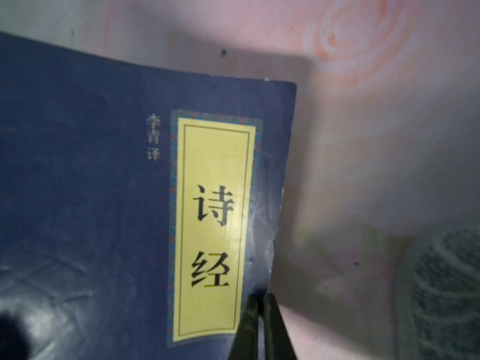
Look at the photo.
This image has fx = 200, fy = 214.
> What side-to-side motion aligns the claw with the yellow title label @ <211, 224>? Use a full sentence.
The left/right gap between the gripper fingers and the yellow title label @ <211, 224> measures 1.7 cm to the left.
